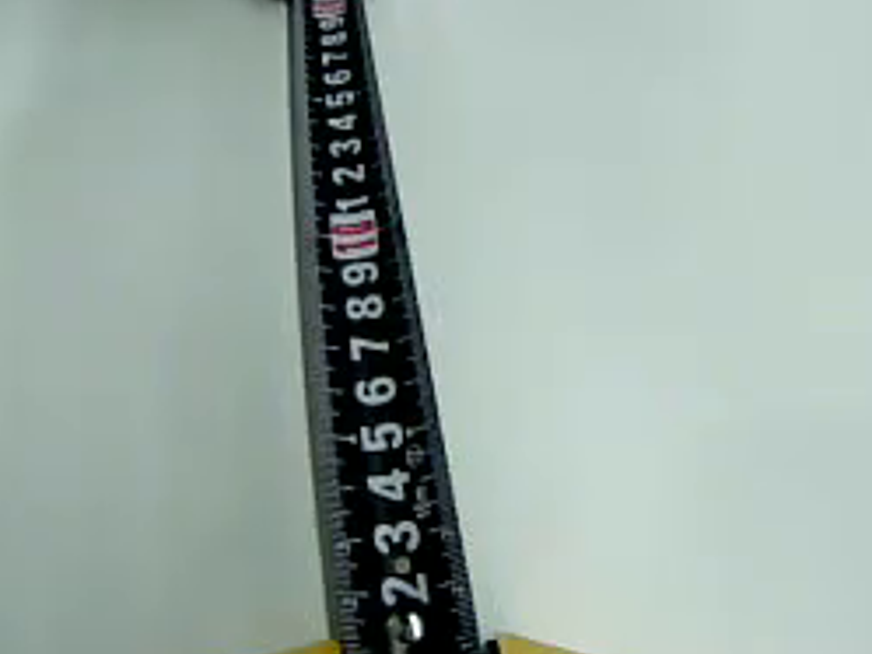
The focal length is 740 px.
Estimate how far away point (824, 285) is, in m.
0.171
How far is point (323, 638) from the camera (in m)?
0.129
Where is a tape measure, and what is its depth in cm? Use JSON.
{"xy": [397, 575], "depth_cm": 12.1}
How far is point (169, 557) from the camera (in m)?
0.138
